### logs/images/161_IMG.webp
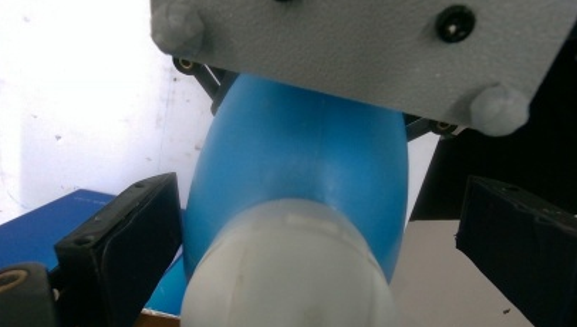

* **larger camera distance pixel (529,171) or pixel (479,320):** Pixel (479,320).
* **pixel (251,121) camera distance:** 74mm.
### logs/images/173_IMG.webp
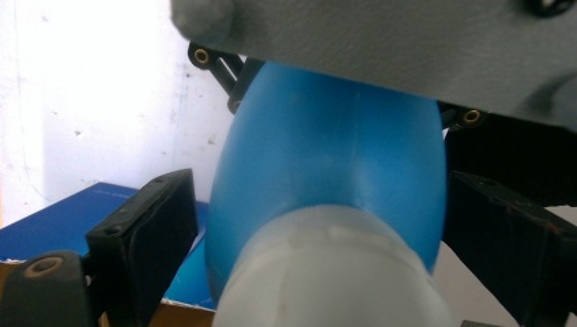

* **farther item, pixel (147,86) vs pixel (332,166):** Pixel (147,86).
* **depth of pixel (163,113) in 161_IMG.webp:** 335mm.
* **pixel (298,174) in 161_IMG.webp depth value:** 68mm.
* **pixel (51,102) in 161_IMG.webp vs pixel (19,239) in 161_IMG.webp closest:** Pixel (19,239) in 161_IMG.webp.
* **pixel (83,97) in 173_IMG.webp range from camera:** 330mm.
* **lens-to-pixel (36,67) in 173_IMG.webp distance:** 322mm.
